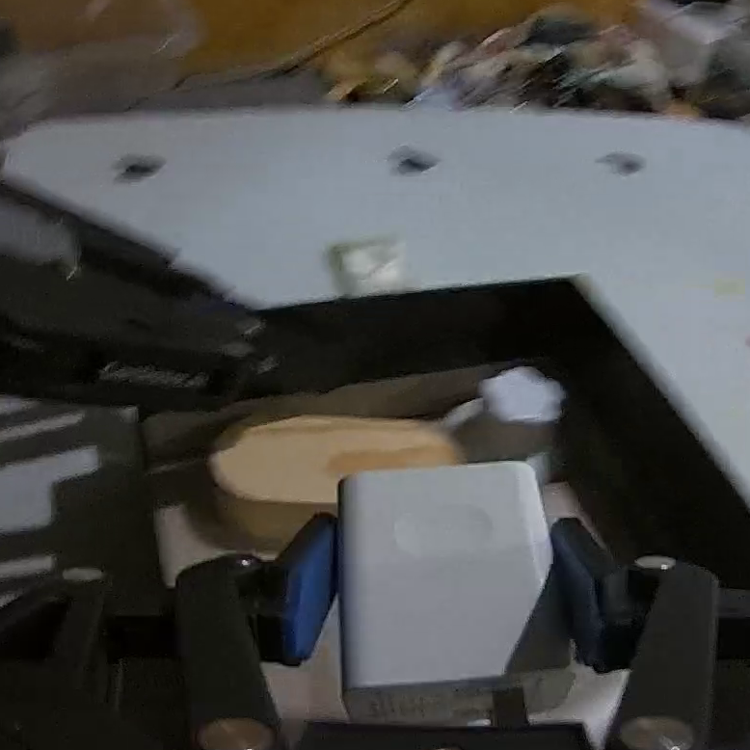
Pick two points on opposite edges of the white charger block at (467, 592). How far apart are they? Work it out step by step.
Physical size ≈ 3.6 cm
Edges: (340, 602), (553, 587)
Size in the image = √((553 - 340)² + (602 - 587)²) = 214 px
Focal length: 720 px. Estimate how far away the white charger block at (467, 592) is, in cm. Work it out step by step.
Distance = focal length × physical size / size in the image = 720 × 3.6 / 214 = 12.1 cm
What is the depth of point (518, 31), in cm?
104.4
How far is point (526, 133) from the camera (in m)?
0.543
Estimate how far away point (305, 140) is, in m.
0.461
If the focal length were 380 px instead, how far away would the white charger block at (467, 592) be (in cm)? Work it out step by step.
Distance = focal length × physical size / size in the image = 380 × 3.6 / 214 = 6.4 cm
